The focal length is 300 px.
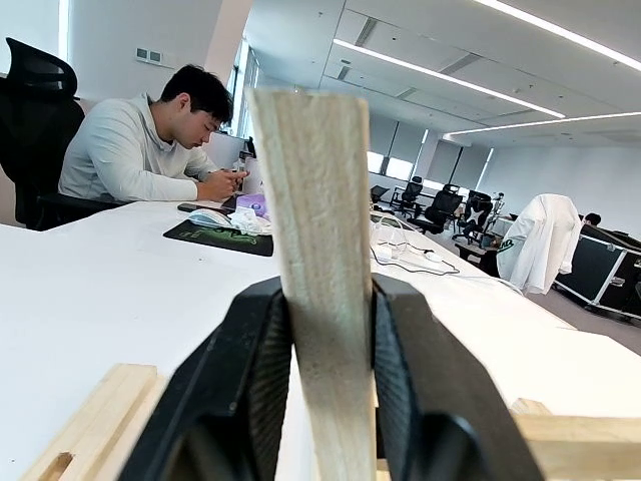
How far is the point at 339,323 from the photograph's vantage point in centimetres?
8.0

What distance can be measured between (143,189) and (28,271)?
548mm

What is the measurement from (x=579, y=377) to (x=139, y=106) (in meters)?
1.406

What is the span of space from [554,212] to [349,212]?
2277 millimetres

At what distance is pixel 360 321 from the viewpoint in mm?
80

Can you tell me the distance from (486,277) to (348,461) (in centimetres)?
104.7

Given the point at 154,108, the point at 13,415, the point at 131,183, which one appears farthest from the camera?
the point at 154,108

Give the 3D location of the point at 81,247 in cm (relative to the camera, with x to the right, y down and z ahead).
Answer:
(-42.1, -2.7, 52.1)

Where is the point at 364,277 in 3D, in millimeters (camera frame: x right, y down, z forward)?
(9, 4, 76)

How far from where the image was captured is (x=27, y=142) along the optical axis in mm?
1059

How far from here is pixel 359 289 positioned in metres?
0.077

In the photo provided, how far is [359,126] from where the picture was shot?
0.219 ft

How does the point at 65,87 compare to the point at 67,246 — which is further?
the point at 65,87

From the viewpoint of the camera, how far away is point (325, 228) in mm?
73

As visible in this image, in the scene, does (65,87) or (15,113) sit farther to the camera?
(65,87)

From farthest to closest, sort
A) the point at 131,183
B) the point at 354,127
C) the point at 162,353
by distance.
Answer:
1. the point at 131,183
2. the point at 162,353
3. the point at 354,127

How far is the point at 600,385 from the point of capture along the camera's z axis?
503mm

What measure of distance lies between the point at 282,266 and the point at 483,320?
68.7cm

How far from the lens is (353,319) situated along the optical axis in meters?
0.080

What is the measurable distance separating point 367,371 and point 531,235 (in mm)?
2182

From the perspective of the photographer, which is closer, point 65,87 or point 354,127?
point 354,127

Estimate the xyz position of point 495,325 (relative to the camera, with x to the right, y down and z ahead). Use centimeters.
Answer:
(35.7, 13.2, 64.6)

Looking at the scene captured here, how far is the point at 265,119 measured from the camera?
0.218 feet
